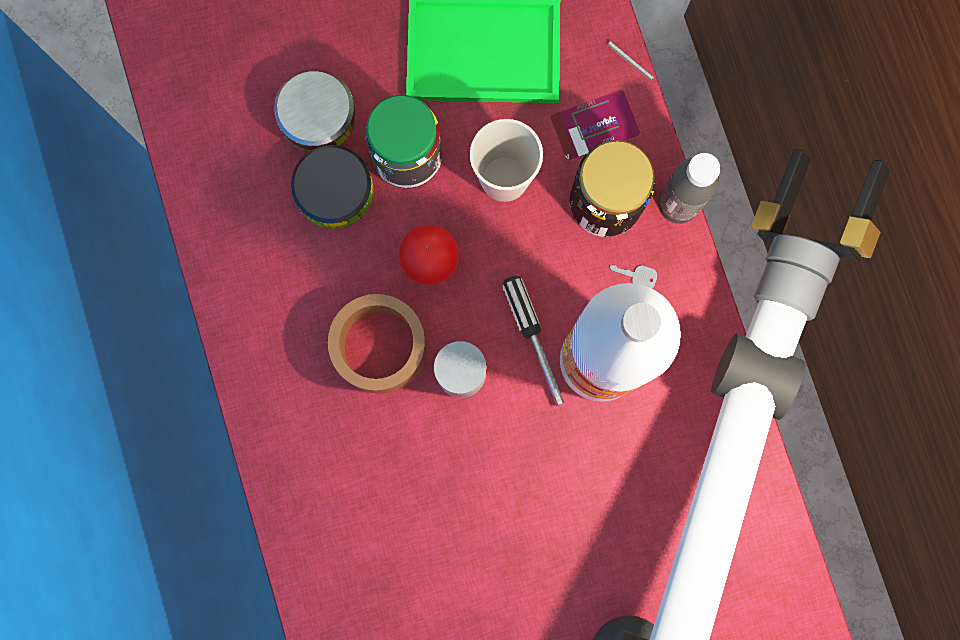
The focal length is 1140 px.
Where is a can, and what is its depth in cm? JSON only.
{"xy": [315, 109], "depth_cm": 120.9}
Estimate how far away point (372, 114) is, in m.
1.138
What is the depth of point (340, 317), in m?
1.166
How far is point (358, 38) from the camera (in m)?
1.256
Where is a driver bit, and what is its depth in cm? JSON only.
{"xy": [630, 61], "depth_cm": 124.6}
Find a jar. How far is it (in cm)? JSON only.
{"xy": [404, 141], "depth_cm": 113.4}
